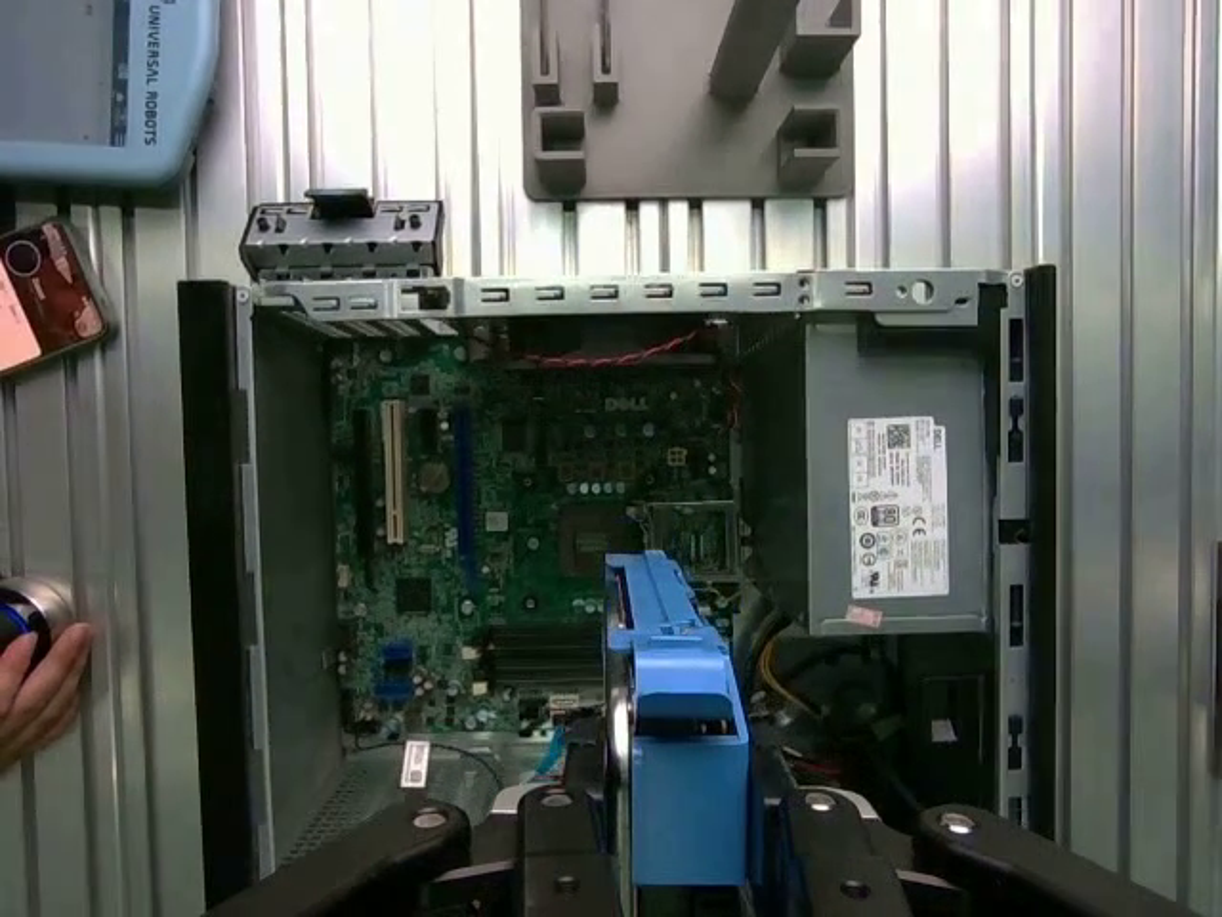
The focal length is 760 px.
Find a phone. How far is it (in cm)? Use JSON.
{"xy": [50, 289], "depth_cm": 45.7}
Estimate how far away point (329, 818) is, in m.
0.399
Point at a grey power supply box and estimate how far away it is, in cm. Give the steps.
Position in the image: (898, 495)
Edges: (871, 327), (871, 627)
Size in the image = 627 − 327 = 300 px
Real size ≈ 12.9 cm
Depth = focal length × real size / size in the image = 760 × 12.9 / 300 = 32.7 cm
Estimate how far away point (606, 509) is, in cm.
46.3
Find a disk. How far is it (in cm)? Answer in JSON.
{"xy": [674, 715], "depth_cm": 13.8}
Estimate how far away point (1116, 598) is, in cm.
48.7
